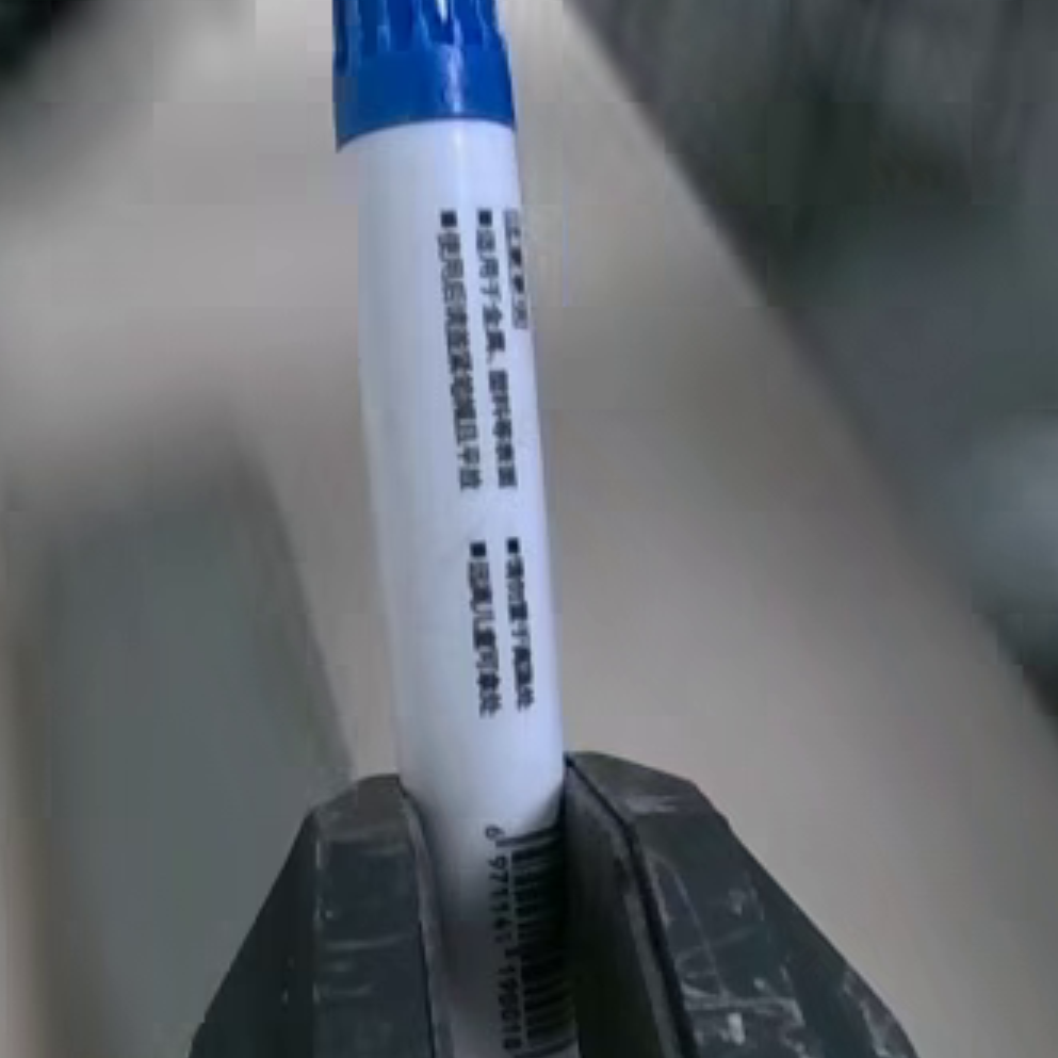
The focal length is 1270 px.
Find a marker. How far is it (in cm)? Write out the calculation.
Location: (426, 87)
Edges: (389, 629), (554, 613)
Size in pixels = √((554 − 389)² + (629 − 613)²) = 166 px
True size ≈ 1.2 cm
Depth = focal length × true size ÷ size in pixels = 1270 × 1.2 ÷ 166 = 9.2 cm
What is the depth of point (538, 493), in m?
0.094
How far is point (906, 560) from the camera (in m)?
0.272
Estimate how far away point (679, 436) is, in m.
0.293
